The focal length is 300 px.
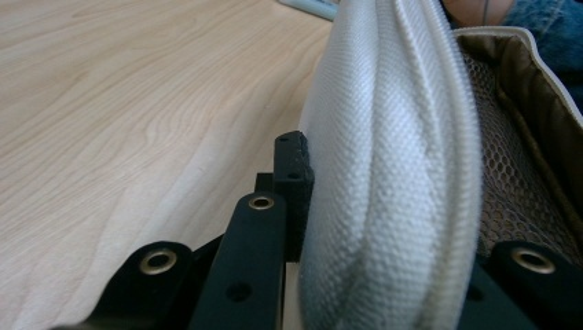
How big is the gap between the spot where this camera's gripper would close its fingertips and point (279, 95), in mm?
164

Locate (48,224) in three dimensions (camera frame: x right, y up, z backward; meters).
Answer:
(-0.129, -0.032, -0.158)

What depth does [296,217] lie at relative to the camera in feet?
0.292

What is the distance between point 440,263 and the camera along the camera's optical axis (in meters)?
0.060

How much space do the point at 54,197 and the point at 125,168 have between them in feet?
0.128

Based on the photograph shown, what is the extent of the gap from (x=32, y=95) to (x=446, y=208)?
256 millimetres

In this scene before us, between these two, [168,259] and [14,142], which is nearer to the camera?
[168,259]

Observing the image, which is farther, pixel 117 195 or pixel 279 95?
pixel 279 95

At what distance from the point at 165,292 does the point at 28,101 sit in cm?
21.9

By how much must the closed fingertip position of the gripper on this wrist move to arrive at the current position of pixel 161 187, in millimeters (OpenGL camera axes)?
(-86, -19, -78)

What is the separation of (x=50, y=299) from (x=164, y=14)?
10.10 inches

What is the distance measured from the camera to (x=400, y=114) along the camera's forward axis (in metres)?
0.074

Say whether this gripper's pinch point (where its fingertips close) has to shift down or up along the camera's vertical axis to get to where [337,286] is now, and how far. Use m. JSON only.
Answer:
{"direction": "down", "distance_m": 0.033}

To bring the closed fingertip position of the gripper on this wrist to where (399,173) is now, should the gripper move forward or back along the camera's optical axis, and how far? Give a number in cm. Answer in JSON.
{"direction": "back", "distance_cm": 4.0}

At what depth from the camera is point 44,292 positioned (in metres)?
0.141

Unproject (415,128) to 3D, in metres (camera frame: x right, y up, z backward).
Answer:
(0.030, 0.009, -0.071)

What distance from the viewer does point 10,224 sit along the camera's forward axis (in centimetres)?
15.3

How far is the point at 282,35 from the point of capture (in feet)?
1.039

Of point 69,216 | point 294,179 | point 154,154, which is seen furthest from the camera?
point 154,154

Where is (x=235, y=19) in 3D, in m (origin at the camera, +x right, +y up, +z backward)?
(-0.059, 0.153, -0.312)

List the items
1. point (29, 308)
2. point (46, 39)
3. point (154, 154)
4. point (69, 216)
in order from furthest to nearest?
point (46, 39)
point (154, 154)
point (69, 216)
point (29, 308)

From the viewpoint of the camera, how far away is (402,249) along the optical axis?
0.062 meters

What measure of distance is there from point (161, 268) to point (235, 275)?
0.016 m

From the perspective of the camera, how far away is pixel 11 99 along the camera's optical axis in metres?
0.195

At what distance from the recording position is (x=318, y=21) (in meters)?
0.354

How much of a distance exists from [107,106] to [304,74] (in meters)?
0.168

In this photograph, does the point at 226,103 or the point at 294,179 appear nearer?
the point at 294,179
